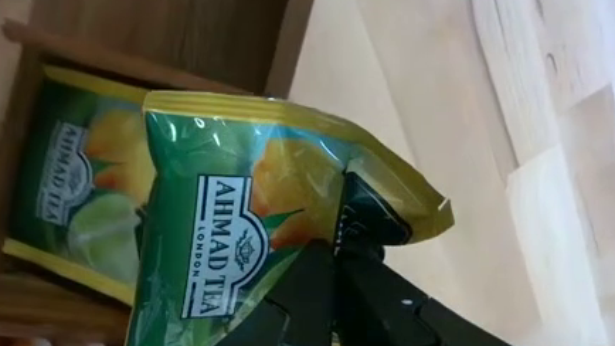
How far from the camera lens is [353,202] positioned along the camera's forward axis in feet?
0.332

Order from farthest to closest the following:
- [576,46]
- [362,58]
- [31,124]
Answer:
[576,46] > [362,58] > [31,124]

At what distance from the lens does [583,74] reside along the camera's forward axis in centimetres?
24.9

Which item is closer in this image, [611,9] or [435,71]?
[435,71]

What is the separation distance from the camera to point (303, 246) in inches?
4.00

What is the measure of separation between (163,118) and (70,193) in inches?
2.47

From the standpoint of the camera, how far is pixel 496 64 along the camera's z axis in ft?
0.743

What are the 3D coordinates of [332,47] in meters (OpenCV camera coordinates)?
(0.010, -0.052, 0.194)

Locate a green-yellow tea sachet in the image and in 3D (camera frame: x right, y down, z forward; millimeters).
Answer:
[228,238], at (-17, 14, 97)

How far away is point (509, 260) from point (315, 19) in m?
0.164

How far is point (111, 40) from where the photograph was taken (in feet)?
0.507

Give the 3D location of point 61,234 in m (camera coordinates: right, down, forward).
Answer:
(-0.076, 0.019, 0.140)

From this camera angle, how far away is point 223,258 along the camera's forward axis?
0.097 m

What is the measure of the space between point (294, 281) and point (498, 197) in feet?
0.618

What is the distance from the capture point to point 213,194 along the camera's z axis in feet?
0.314

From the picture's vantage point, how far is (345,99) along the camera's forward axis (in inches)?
7.86

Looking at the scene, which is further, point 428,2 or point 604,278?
point 604,278
